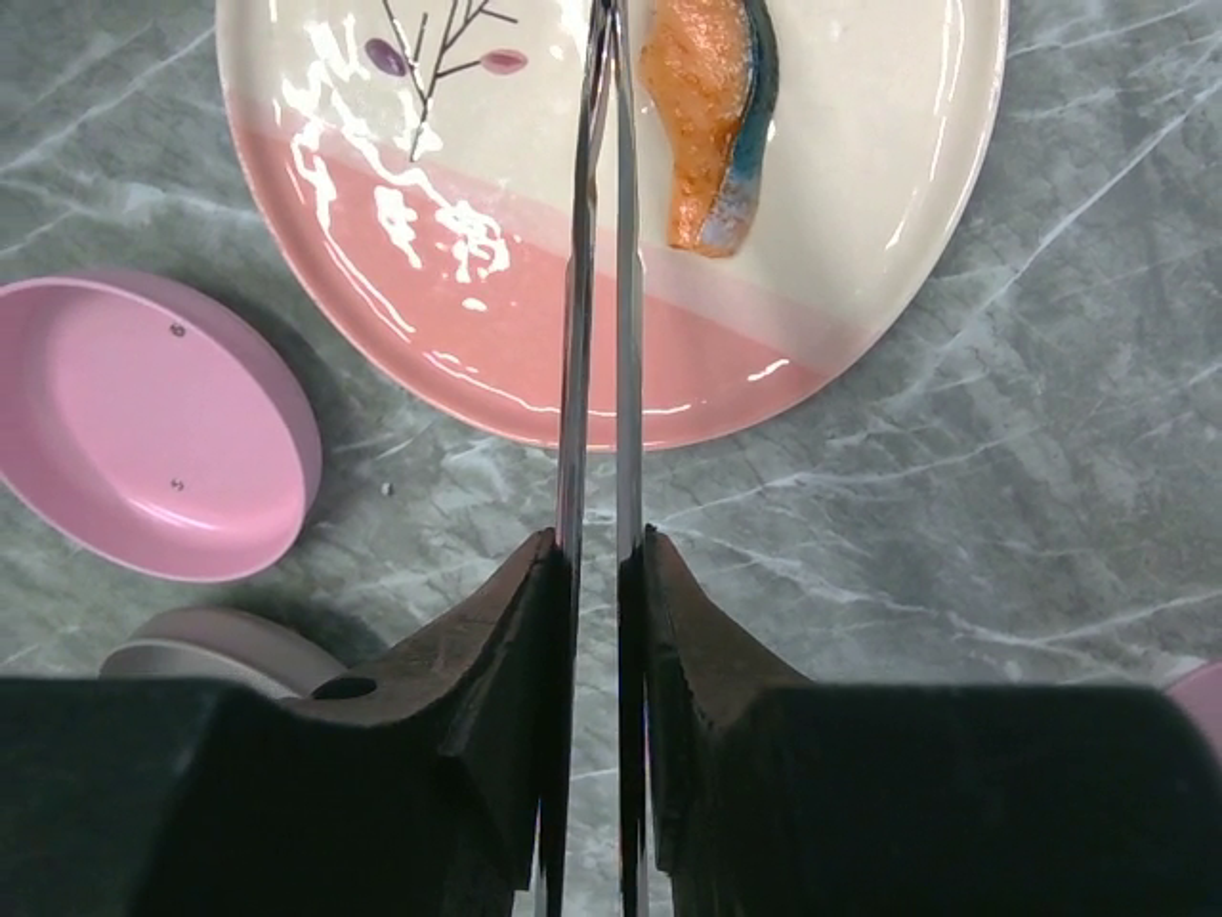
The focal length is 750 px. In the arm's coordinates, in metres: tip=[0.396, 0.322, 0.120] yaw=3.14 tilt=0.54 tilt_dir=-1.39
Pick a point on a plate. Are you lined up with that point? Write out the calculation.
Plate: pixel (159, 428)
Where the gripper would land: (642, 420)
Gap right in the image ≈ -0.170 m
Gap up in the image ≈ -0.010 m
Image right, in the arm's axes = (cos(yaw), sin(yaw)) = (cos(3.14), sin(3.14)) = (-1.000, 0.002)
Image up, in the arm's axes = (-sin(yaw), cos(yaw)) = (-0.002, -1.000)
Move = gap right × image right + gap up × image up = -0.170 × (-1.000, 0.002) + (-0.010) × (-0.002, -1.000) = (0.170, 0.010) m
Target = tip + move = (0.396, 0.322) + (0.170, 0.010) = (0.566, 0.332) m
Length of the move = √(0.170² + 0.010²) = 0.170 m
Lined up (within 0.02 m)? 0.170 ≥ 0.02, so no
